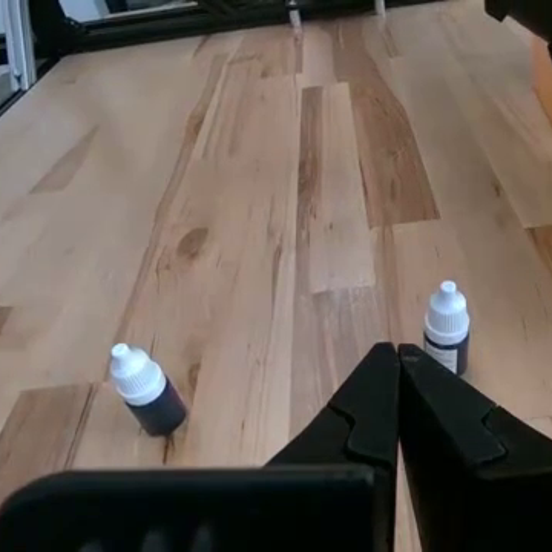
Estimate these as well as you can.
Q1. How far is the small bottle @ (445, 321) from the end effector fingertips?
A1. The fingertips are 89 mm from the small bottle @ (445, 321).

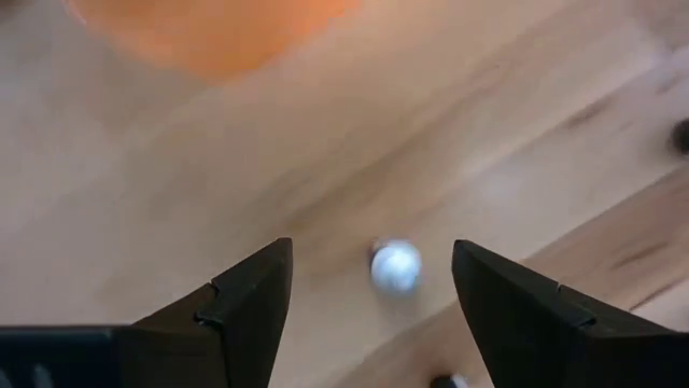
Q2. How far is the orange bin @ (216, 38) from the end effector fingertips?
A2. The fingertips are 122 mm from the orange bin @ (216, 38).

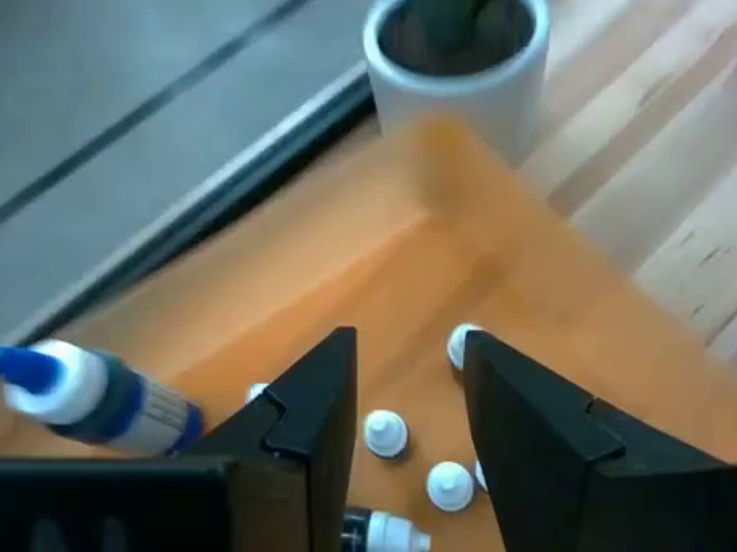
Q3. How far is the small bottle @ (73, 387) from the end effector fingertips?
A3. The fingertips are 136 mm from the small bottle @ (73, 387).

